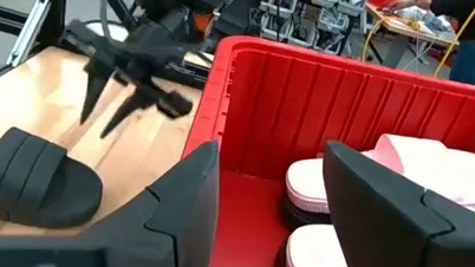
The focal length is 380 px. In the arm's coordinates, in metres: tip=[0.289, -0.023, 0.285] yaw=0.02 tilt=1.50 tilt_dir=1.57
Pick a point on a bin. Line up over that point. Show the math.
Bin: at (293, 98)
Where the gripper would land: below the image
Gap right in the image ~ 0.111 m
Gap up in the image ~ 0.372 m
Image right, in the arm's axes = (cos(yaw), sin(yaw)) = (cos(0.02), sin(0.02)) = (1.000, 0.020)
Image up, in the arm's axes = (-sin(yaw), cos(yaw)) = (-0.020, 1.000)
Move = gap right * image right + gap up * image up = 0.111 * (1.000, 0.020) + 0.372 * (-0.020, 1.000) = (0.104, 0.374) m
New position = tip + move = (0.289, -0.023) + (0.104, 0.374) = (0.393, 0.351) m
Distance to move = sqrt(0.104**2 + 0.374**2) = 0.388 m
Lined up before the move (within 0.02 m)? 0.388 >= 0.02, so no
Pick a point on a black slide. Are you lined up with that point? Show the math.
Black slide: at (12, 178)
Where the gripper would land: below the image
Gap right in the image ~ -0.180 m
Gap up in the image ~ 0.220 m
Image right, in the arm's axes = (cos(yaw), sin(yaw)) = (cos(0.02), sin(0.02)) = (1.000, 0.020)
Image up, in the arm's axes = (-sin(yaw), cos(yaw)) = (-0.020, 1.000)
Move = gap right * image right + gap up * image up = -0.180 * (1.000, 0.020) + 0.220 * (-0.020, 1.000) = (-0.184, 0.216) m
New position = tip + move = (0.289, -0.023) + (-0.184, 0.216) = (0.105, 0.193) m
Distance to move = sqrt((-0.184)**2 + 0.216**2) = 0.284 m
Lined up (within 0.02 m)? 0.284 >= 0.02, so no
